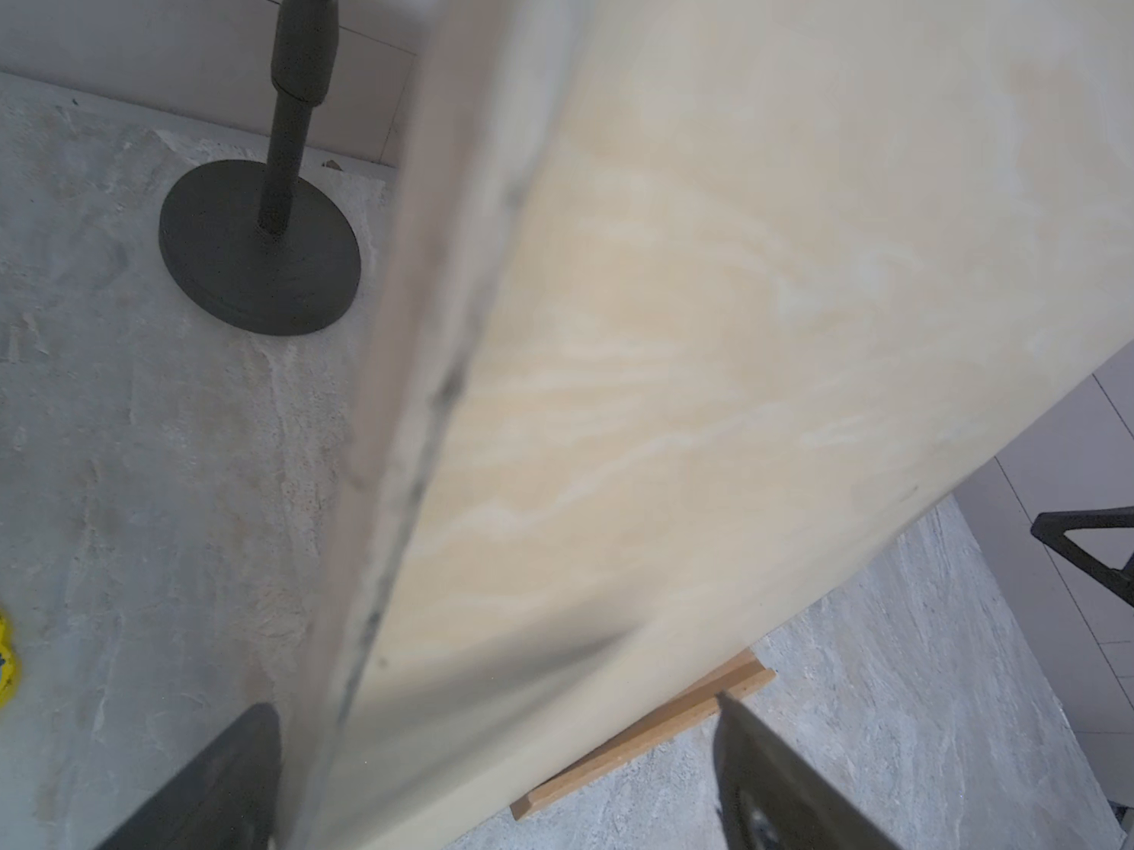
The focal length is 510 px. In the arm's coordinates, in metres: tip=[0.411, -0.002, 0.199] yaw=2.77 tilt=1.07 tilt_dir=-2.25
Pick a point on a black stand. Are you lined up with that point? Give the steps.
Black stand: at (258, 249)
Where the gripper would land if lowered straight down: (311, 731)
Gap right in the image ~ -0.076 m
Gap up in the image ~ 0.232 m
Image right, in the arm's axes = (cos(yaw), sin(yaw)) = (cos(2.77), sin(2.77)) = (-0.932, 0.363)
Image up, in the arm's axes = (-sin(yaw), cos(yaw)) = (-0.363, -0.932)
Move = gap right * image right + gap up * image up = -0.076 * (-0.932, 0.363) + 0.232 * (-0.363, -0.932) = (-0.013, -0.244) m
Target = tip + move = (0.411, -0.002) + (-0.013, -0.244) = (0.398, -0.246) m
Distance to move = sqrt((-0.013)**2 + (-0.244)**2) = 0.244 m
Lined up (within 0.02 m)? 0.244 >= 0.02, so no
